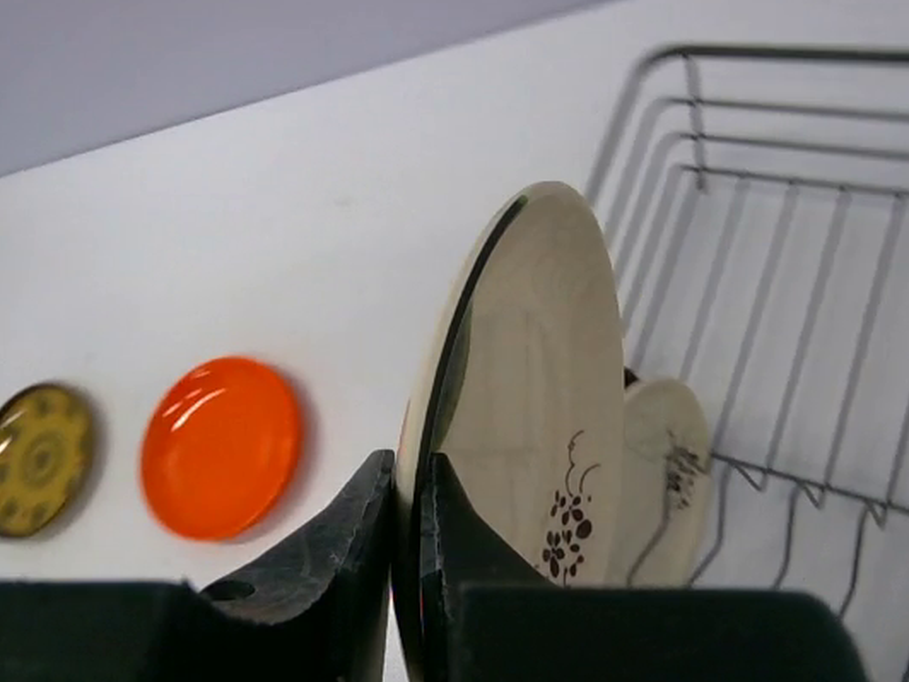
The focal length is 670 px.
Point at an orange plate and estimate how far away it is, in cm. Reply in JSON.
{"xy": [224, 433], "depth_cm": 55.7}
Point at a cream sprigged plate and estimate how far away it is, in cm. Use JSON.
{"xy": [516, 395], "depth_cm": 21.1}
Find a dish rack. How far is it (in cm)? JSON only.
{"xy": [779, 188], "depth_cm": 45.6}
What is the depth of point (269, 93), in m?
0.68
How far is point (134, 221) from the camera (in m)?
0.70
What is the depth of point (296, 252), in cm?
59.9
